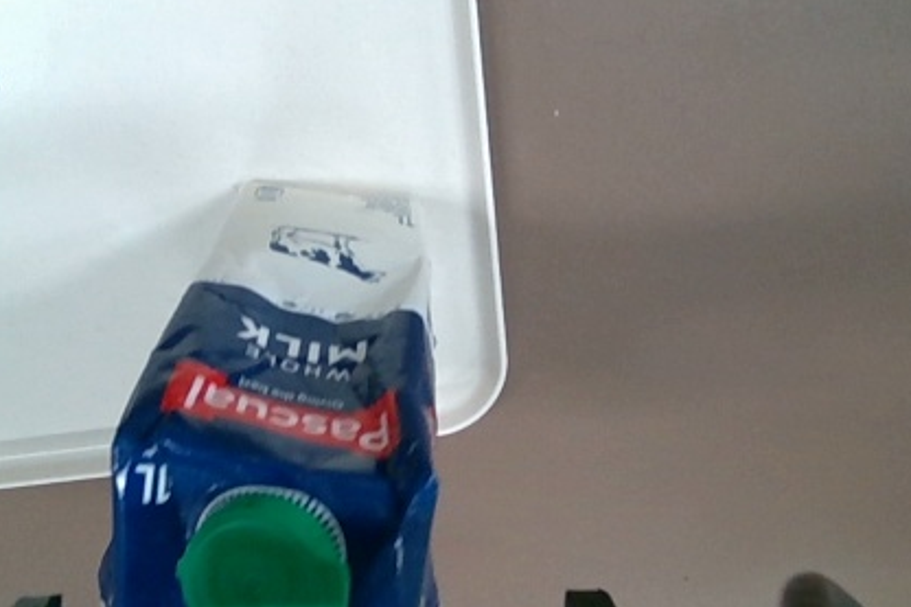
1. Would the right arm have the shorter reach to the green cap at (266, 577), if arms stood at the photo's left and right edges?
no
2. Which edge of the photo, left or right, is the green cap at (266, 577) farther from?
right
